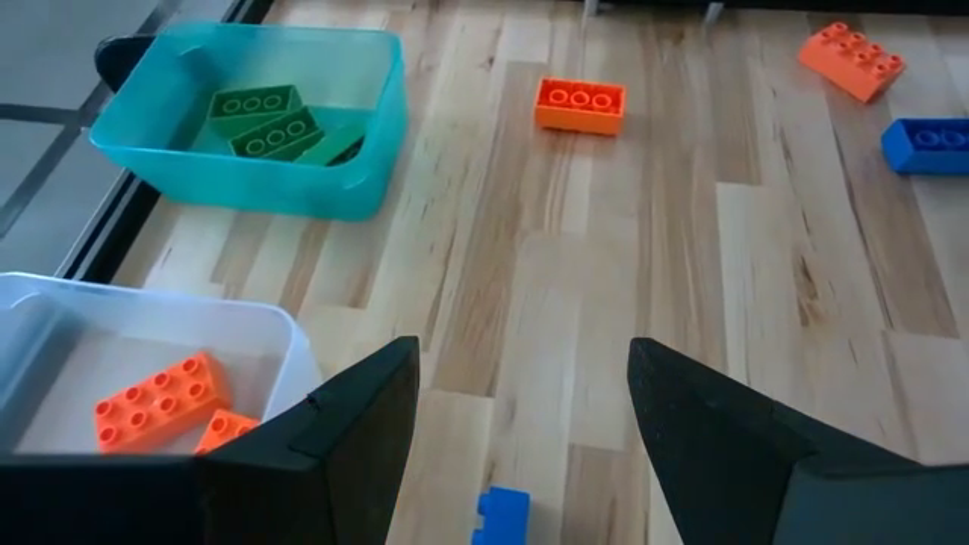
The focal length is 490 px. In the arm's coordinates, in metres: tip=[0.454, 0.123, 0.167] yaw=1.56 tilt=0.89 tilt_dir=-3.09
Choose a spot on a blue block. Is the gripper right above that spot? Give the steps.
Blue block: at (500, 513)
Going straight down, the gripper lands at: (535, 481)
Gap right in the picture ≈ -0.018 m
Gap up in the picture ≈ -0.018 m
Picture right, in the arm's axes = (cos(yaw), sin(yaw)) = (cos(1.56), sin(1.56)) = (0.011, 1.000)
Picture up, in the arm's axes = (-sin(yaw), cos(yaw)) = (-1.000, 0.011)
Move = gap right × picture right + gap up × picture up = -0.018 × (0.011, 1.000) + (-0.018) × (-1.000, 0.011) = (0.018, -0.018) m
New position = tip + move = (0.454, 0.123) + (0.018, -0.018) = (0.472, 0.105) m
Distance to move = √(0.018² + (-0.018)²) = 0.025 m
Lined up (within 0.02 m)? 0.025 ≥ 0.02, so no
